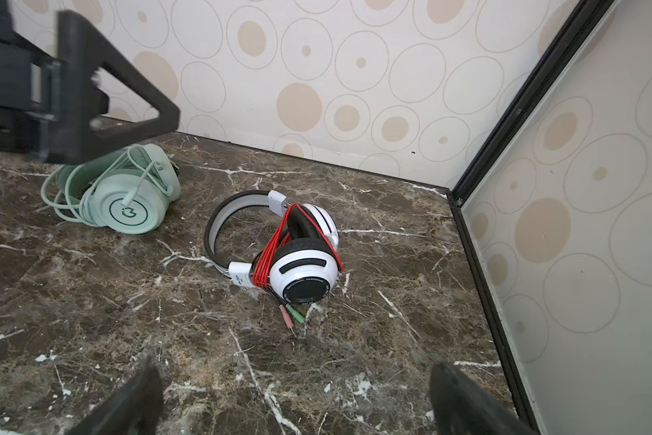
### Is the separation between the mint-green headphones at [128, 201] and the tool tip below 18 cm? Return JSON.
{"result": false}

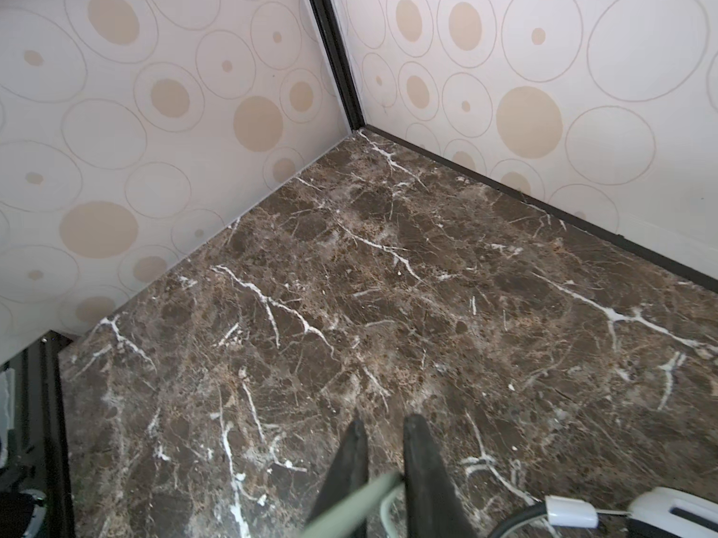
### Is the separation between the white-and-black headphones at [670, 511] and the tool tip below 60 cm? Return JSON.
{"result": true}

